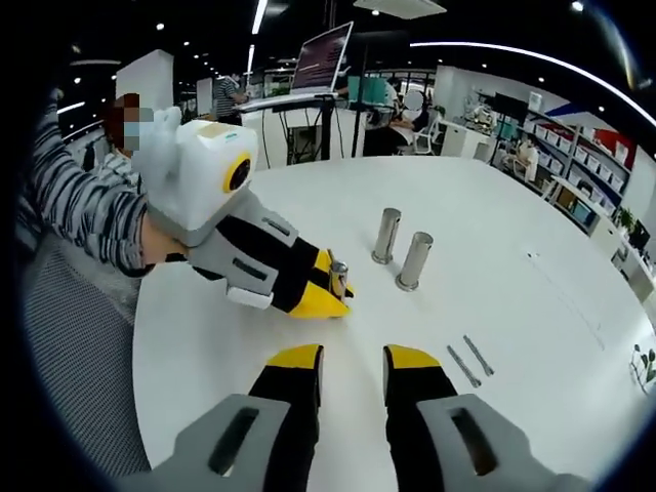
**Question:** Is the surface at <322, 271> nearer the camera than the surface at <236, 166>, or is it the reverse?
**Answer:** The surface at <236, 166>.

**Question:** What's the camera's distance to the surface at <478, 155>?
**Answer:** The depth is 2795 mm.

**Question:** Is the surface at <175, 309> in excess of 450 mm from the lens? Answer yes or no.
**Answer:** No.

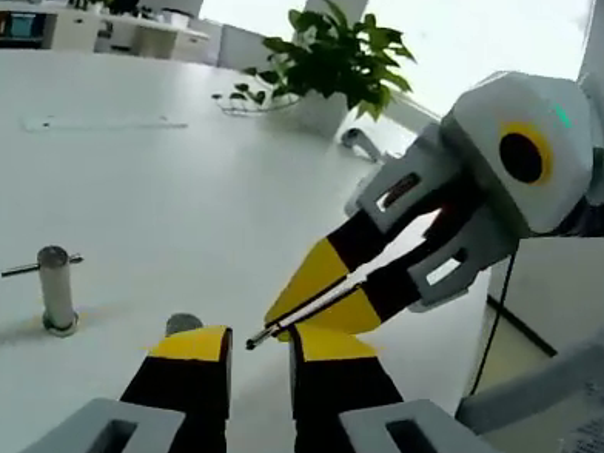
**Question:** Is the surface at <416, 40> nearer the camera than the done pin @ <57, 288>, or is it the reverse?
**Answer:** The done pin @ <57, 288>.

**Question:** What's the camera's distance to the surface at <412, 22>?
**Answer:** The depth is 2137 mm.

**Question:** Is the surface at <122, 275> in excess of 110 mm from the lens? Answer yes or no.
**Answer:** Yes.

